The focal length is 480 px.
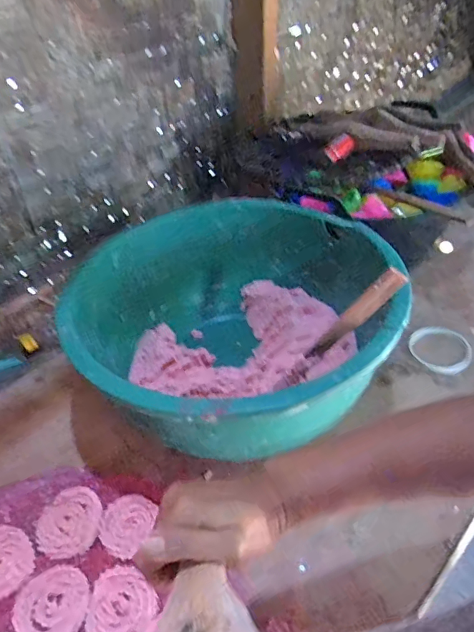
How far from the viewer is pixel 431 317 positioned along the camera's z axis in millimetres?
836

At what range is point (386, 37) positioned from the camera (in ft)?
4.283

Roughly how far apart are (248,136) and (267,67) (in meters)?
0.150

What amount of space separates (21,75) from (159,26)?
27.6 cm

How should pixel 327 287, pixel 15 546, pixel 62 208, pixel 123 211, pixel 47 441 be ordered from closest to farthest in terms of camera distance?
pixel 15 546
pixel 47 441
pixel 327 287
pixel 62 208
pixel 123 211

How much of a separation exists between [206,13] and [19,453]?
86.8 centimetres

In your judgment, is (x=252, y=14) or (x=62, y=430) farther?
(x=252, y=14)

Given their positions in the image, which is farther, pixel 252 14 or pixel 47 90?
pixel 252 14

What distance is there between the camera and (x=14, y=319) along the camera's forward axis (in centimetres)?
94.3

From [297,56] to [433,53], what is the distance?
655 millimetres

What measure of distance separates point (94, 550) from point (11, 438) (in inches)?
10.16

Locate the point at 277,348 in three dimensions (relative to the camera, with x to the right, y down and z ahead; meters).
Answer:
(0.063, 0.050, 0.729)

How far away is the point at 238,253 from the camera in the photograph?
83.4cm

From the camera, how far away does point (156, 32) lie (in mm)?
882

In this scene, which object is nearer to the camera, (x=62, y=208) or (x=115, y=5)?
(x=115, y=5)

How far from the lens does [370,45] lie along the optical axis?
1.284 metres

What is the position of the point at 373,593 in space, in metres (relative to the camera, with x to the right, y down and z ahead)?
(0.148, 0.300, 0.512)

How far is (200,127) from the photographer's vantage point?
41.89 inches

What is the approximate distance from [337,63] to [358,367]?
103.9cm

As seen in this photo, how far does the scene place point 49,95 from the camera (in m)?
0.809

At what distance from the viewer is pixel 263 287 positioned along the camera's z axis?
0.848 metres

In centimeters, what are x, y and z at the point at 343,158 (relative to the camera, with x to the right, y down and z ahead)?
(19.1, -28.2, 85.0)

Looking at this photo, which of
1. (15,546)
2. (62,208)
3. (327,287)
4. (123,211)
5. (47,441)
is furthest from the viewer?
(123,211)
